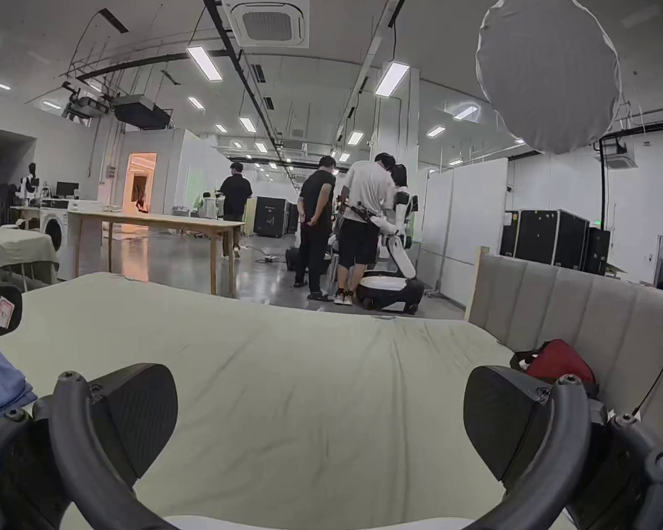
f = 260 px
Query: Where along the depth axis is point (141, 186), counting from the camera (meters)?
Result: 6.020m
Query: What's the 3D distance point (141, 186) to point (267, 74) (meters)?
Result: 4.983m
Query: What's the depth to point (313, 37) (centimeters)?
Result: 410.8cm
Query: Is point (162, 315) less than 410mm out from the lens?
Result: No
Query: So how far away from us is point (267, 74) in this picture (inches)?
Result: 224.0in
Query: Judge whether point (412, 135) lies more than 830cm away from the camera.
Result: No
